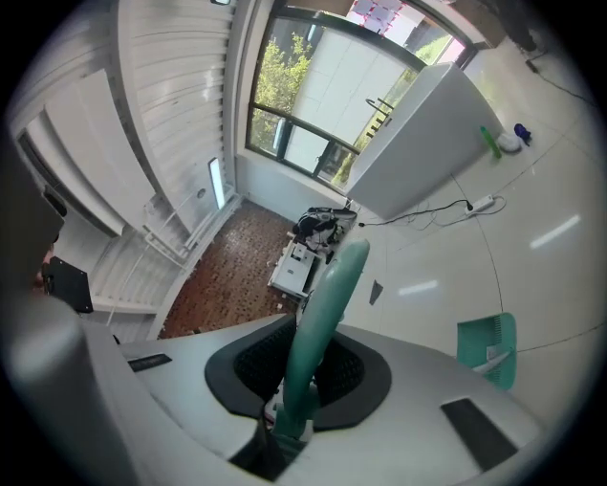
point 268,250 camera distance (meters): 5.35
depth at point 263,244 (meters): 5.38
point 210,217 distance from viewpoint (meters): 4.55
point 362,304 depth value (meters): 1.95
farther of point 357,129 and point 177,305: point 177,305
